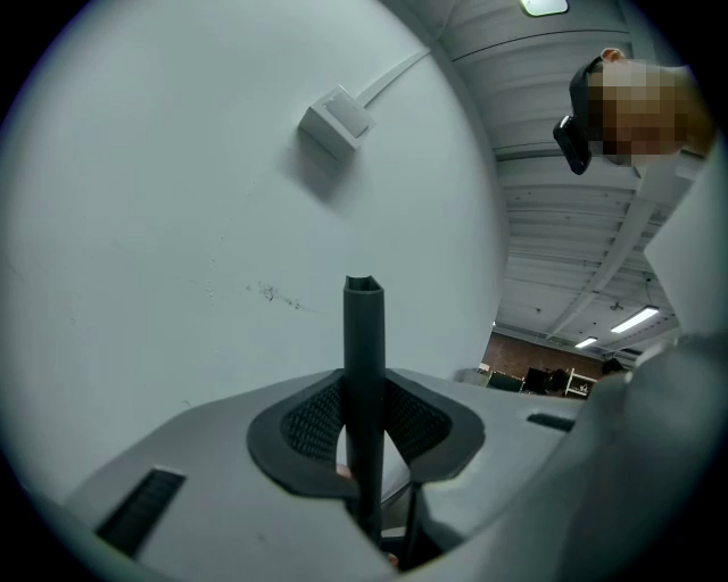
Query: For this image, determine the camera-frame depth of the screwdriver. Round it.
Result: no screwdriver in view
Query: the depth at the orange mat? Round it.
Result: no orange mat visible
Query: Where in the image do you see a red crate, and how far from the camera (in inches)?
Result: no red crate in this image
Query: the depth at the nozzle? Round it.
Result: 4 inches
